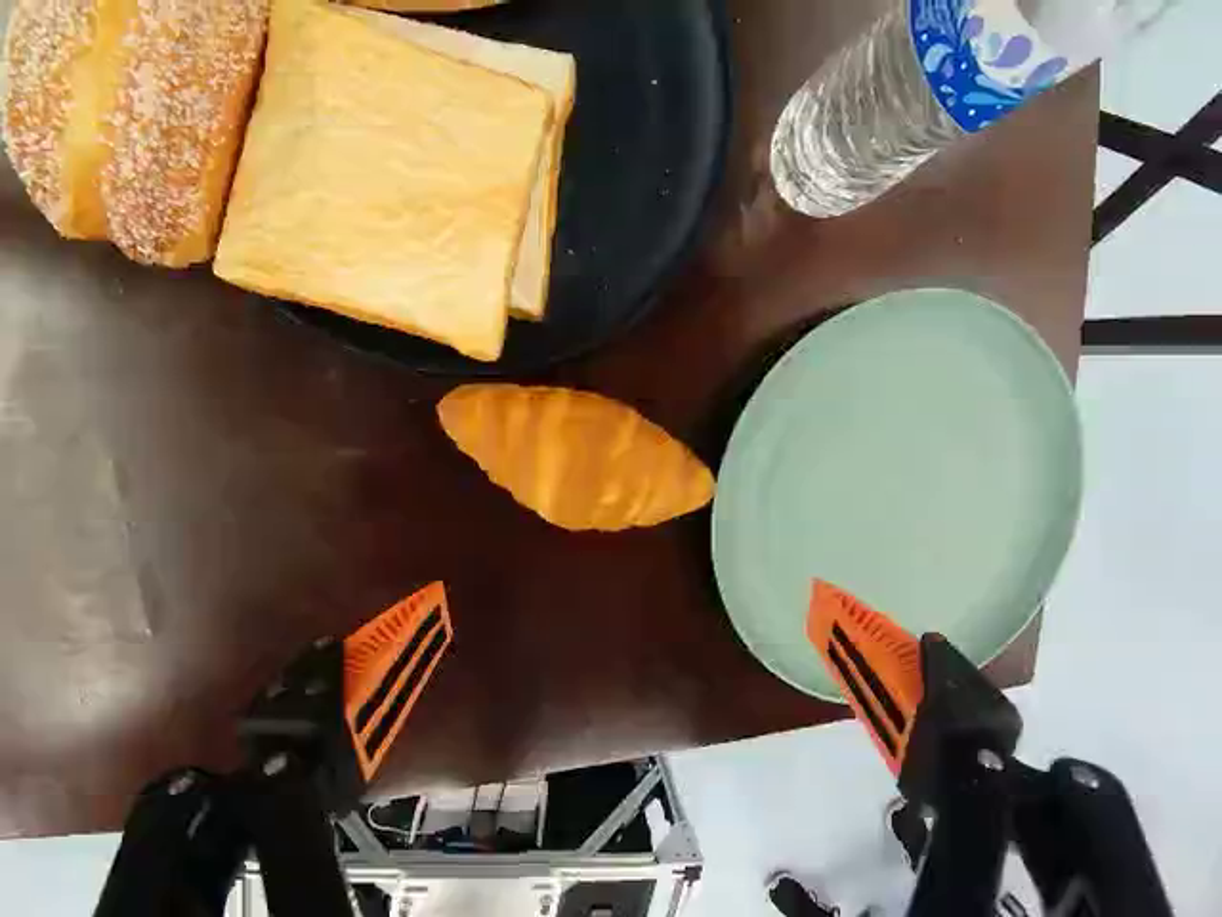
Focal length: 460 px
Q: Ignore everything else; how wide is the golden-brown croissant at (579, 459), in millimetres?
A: 64 mm.
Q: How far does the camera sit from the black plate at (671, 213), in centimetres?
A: 22.4 cm.
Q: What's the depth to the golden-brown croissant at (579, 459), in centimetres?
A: 20.7 cm.
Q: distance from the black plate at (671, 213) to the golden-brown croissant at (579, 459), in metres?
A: 0.132 m.
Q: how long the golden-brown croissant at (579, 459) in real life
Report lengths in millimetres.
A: 117 mm.
